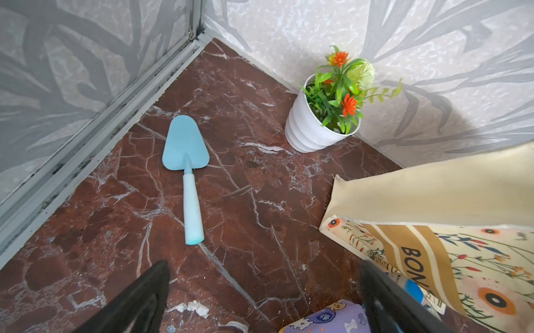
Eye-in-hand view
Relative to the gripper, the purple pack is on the right.
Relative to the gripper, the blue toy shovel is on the left.
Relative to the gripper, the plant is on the right.
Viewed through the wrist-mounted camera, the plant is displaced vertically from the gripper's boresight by 5.6 cm up.
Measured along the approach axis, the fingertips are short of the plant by 23.0 cm.
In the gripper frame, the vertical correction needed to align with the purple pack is 23.4 cm down.
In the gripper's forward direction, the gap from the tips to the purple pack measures 9.4 cm.
